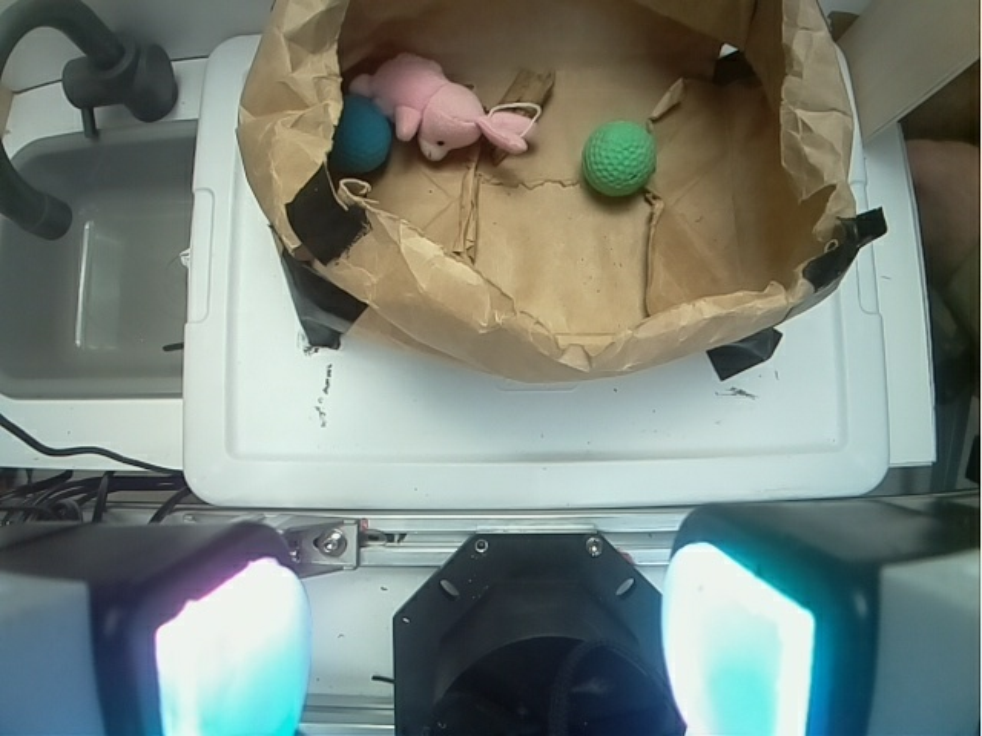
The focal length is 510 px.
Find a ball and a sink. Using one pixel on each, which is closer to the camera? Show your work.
Ball: at (620, 157), depth ≈ 26.2 cm
Sink: at (94, 292), depth ≈ 33.7 cm
Comparison: 26.2 < 33.7
Closer: ball
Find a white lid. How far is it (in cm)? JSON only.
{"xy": [537, 428], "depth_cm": 29.0}
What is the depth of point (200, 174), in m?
0.301
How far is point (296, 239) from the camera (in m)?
0.183
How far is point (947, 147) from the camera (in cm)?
35.9
